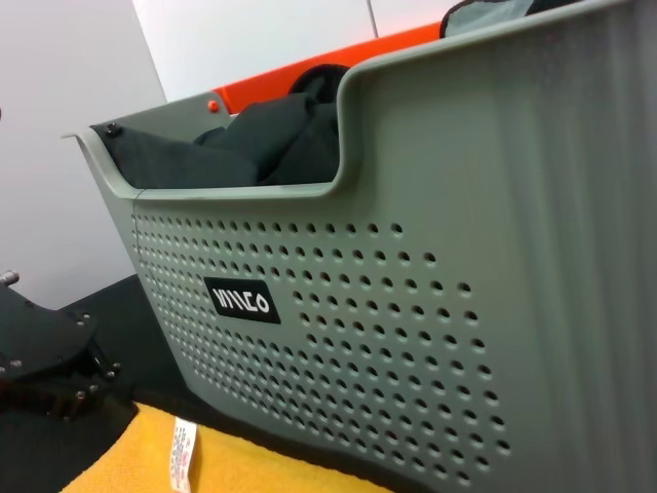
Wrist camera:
Input: So how far away from us is the orange-red panel located at (269, 88) in this picture? Use mm. Roughly is fine.
Output: 494mm
Input: What's the range from the camera to point (42, 160)? Use mm. Roughly is fine.
Output: 680mm
Input: How far away from the viewer does point (386, 294) sit? Use mm. Roughly is fine.
Output: 218mm
